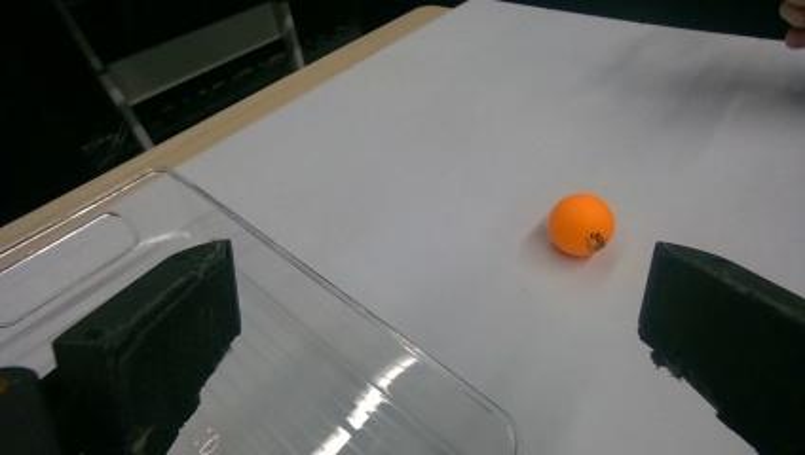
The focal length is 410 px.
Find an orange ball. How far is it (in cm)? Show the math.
Position in the image: (581, 217)
Edges: (581, 194), (581, 254)
Apparent size = 254 - 194 = 60 px
True size ≈ 4.0 cm
Depth = focal length · true size / apparent size = 410 · 4.0 / 60 = 27.3 cm
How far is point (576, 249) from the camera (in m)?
0.258
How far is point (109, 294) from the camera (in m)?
0.295
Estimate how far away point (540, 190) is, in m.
0.331
